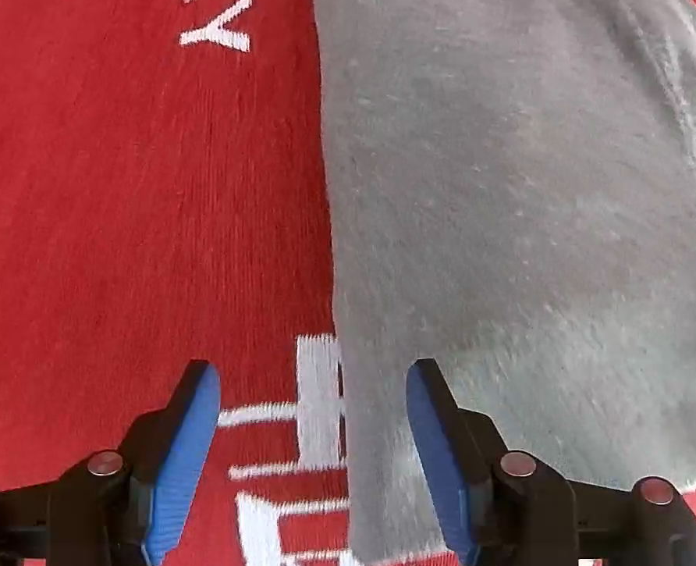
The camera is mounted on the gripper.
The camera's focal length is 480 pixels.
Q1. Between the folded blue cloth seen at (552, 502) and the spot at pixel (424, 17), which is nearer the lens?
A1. I don't see the folded blue cloth anywhere in the frame.

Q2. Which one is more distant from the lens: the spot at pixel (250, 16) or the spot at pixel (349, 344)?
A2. Between the spot at pixel (250, 16) and the spot at pixel (349, 344), the more distant from the lens is the spot at pixel (250, 16).

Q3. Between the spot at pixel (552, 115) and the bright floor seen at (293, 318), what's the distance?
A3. I can't find the bright floor in this picture.

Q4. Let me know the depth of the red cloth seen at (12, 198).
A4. Seen from the camera, the red cloth seen at (12, 198) lies at a depth of 187 millimeters.

